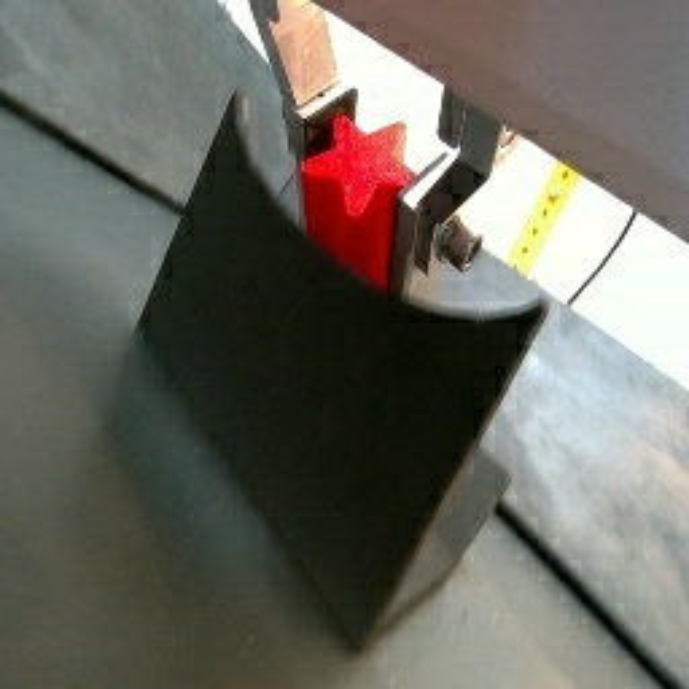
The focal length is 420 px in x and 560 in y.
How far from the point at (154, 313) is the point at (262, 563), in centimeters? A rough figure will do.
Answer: 9 cm.
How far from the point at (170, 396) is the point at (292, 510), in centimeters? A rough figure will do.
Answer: 5 cm.
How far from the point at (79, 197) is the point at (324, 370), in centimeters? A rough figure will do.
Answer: 20 cm.
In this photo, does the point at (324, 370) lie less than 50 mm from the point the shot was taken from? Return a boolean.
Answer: False
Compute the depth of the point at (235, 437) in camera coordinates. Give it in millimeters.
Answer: 130 mm.
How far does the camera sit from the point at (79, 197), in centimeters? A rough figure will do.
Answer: 23 cm.
